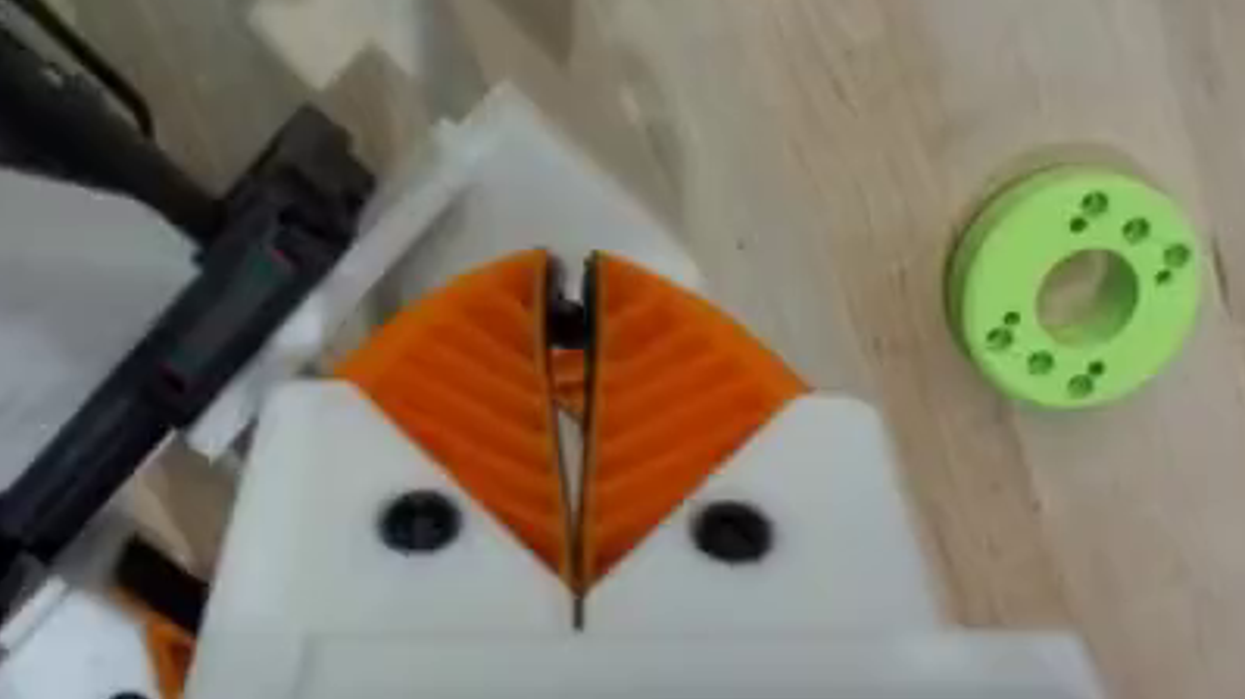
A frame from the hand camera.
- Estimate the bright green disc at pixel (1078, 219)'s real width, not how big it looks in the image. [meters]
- 0.089 meters.
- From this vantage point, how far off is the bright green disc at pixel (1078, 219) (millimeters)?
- 403 millimeters.
